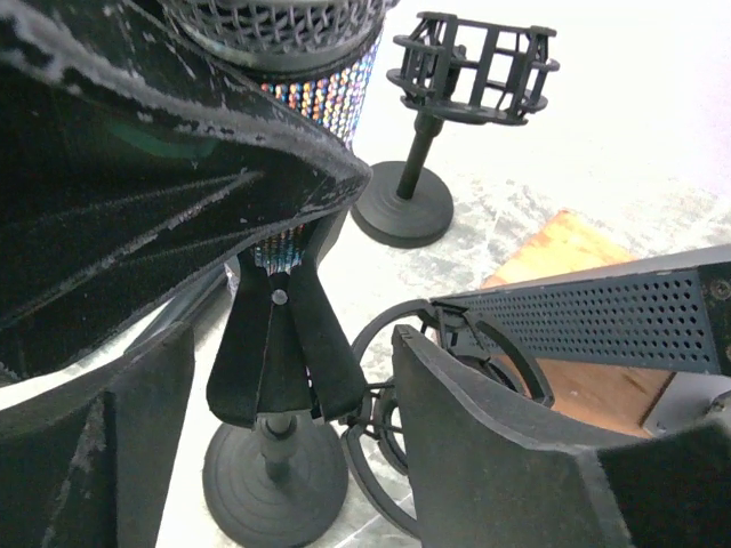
How much does the wrist need to advance for the fingertips to be even with the black tripod stand @ x=402, y=210 (inches)? Digits only.

11.5

For alignment with the black tripod stand @ x=402, y=210, is a rightward move of the end effector required? Return a boolean.

True

